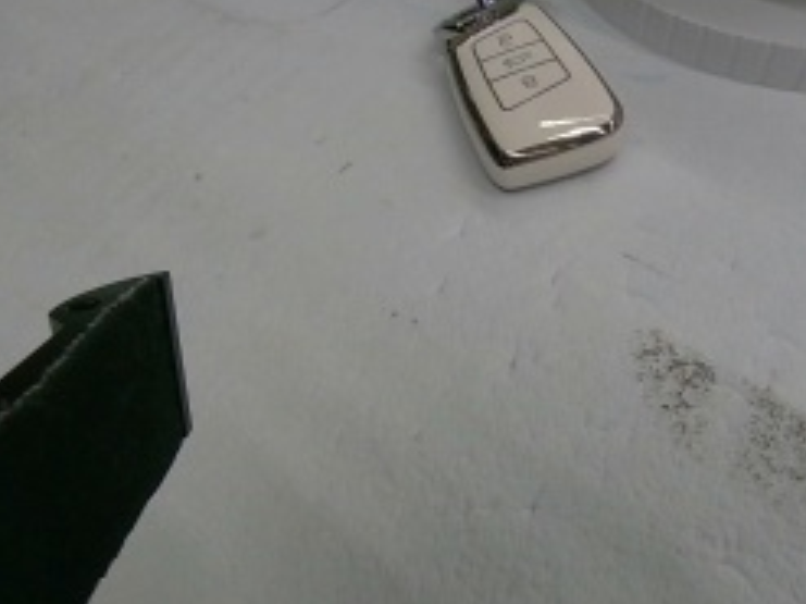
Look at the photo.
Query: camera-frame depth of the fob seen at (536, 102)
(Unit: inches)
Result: 7.7 inches.
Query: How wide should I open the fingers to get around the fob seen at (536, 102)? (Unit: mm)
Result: 39 millimeters.
